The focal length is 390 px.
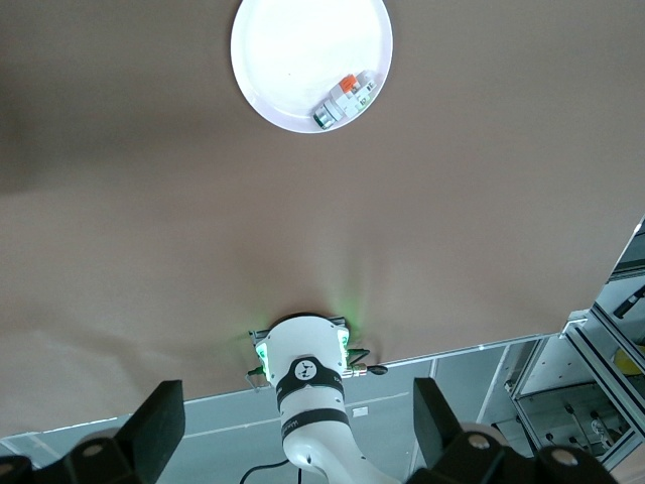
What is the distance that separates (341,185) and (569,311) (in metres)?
0.682

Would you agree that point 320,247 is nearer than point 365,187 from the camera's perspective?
No

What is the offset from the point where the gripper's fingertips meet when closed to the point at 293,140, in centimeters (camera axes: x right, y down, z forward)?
(-3.1, -19.8, 36.0)

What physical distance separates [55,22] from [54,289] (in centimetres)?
40.2

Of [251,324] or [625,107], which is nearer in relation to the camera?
[625,107]

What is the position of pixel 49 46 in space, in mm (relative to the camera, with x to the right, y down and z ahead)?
(-292, -209, 411)

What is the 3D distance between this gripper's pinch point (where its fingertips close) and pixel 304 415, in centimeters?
49.4

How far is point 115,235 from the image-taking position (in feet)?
1.876

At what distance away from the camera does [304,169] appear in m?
0.555

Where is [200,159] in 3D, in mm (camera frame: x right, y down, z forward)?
(-166, -112, 519)

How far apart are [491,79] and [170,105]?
412 millimetres

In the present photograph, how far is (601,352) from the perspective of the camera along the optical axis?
90.4 centimetres

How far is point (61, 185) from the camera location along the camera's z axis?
509mm

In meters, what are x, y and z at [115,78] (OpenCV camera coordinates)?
(-0.238, -0.188, 0.440)

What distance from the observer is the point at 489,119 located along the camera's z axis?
0.550 metres

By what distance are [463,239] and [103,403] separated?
820 millimetres

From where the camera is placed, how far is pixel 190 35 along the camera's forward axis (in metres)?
0.426

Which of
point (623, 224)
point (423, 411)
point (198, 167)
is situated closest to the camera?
point (423, 411)

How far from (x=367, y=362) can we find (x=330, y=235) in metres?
0.397

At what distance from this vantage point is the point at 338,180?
1.886 feet

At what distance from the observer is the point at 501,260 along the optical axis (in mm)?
748

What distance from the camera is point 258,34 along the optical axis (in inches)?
17.06

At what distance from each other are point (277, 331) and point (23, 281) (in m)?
0.417

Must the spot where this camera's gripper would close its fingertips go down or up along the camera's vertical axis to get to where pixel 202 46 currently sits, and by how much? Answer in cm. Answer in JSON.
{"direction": "up", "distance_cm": 28.1}

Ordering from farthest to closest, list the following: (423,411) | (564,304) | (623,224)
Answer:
(564,304) → (623,224) → (423,411)

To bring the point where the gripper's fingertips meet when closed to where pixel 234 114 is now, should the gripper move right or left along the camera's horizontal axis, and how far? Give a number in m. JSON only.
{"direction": "left", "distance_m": 0.103}

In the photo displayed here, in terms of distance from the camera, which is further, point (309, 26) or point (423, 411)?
point (309, 26)
